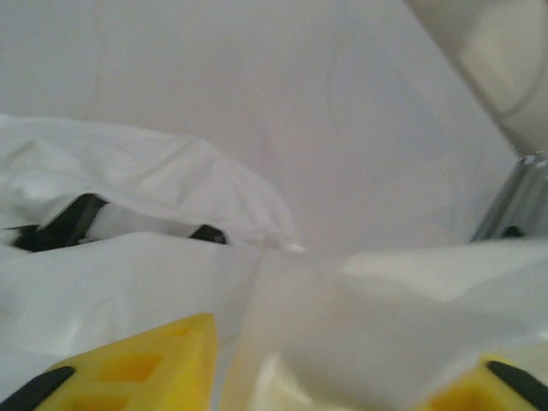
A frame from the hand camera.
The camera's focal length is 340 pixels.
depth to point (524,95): 579 millimeters
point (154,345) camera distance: 73 millimeters
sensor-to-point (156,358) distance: 70 millimeters
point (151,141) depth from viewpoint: 294 millimeters
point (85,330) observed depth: 184 millimeters
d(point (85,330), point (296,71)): 345 millimeters
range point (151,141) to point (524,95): 627 millimeters
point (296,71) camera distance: 405 millimeters
